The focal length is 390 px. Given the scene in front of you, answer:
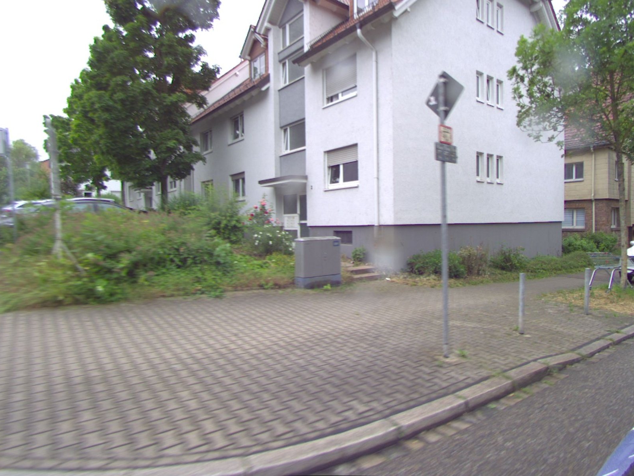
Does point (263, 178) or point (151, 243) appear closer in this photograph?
point (151, 243)

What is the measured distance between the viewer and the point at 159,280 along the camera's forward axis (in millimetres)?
7571

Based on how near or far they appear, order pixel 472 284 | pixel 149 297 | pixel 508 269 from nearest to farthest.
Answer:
pixel 149 297 < pixel 472 284 < pixel 508 269

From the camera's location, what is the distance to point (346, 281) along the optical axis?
970 cm

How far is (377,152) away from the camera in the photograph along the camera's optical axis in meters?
11.2

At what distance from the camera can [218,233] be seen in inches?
398

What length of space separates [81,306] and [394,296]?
18.6 ft

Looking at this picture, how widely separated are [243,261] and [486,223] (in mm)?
9023

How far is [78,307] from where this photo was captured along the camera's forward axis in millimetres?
6178

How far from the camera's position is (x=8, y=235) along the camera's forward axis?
31.9 ft

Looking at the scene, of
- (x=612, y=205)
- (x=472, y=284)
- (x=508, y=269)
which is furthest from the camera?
(x=612, y=205)

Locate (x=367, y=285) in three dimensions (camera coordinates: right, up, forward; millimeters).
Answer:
(1219, -1112, 9498)

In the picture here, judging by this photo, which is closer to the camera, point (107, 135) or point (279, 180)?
point (279, 180)

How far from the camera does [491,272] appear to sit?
39.3 ft

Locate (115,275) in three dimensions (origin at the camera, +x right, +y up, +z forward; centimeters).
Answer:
(-363, -65, 723)

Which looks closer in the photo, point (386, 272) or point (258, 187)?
point (386, 272)

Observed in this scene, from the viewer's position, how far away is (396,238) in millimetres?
11104

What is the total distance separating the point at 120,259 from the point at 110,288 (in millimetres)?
553

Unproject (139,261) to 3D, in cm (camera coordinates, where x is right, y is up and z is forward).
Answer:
(-344, -44, 777)

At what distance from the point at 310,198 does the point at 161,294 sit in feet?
25.2

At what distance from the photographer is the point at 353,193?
40.4 ft

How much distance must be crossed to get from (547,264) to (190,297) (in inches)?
493

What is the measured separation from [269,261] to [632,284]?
984cm
